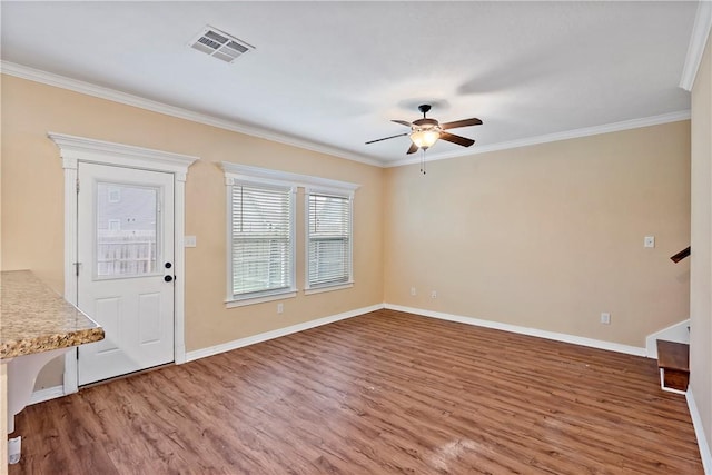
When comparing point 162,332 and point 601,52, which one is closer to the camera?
point 601,52

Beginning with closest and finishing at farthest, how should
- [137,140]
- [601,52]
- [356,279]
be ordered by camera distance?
1. [601,52]
2. [137,140]
3. [356,279]

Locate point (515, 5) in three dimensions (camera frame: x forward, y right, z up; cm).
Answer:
(203, 93, 135)

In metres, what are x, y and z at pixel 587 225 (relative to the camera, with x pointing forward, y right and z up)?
(4.38, 2.91, 0.15)

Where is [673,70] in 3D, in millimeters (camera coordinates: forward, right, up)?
(2811, 2560, 1345)

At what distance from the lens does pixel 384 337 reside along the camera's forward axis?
4.70m

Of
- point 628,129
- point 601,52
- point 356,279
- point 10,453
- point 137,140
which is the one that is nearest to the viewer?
point 10,453

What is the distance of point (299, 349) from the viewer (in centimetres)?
420

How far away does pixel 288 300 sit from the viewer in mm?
4883

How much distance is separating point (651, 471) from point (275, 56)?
3.66 meters

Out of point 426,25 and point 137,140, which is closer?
point 426,25

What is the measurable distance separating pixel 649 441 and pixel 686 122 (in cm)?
339

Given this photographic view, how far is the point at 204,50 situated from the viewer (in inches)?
100

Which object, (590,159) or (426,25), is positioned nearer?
(426,25)

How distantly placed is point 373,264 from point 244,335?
8.83ft

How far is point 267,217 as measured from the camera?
4.65 metres

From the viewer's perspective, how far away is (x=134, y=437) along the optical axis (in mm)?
2396

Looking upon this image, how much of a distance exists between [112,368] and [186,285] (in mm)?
990

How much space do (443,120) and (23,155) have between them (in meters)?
3.96

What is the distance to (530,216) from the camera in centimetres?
484

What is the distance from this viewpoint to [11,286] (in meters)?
1.87

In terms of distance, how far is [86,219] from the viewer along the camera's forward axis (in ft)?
10.3

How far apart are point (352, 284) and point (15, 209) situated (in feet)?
13.8
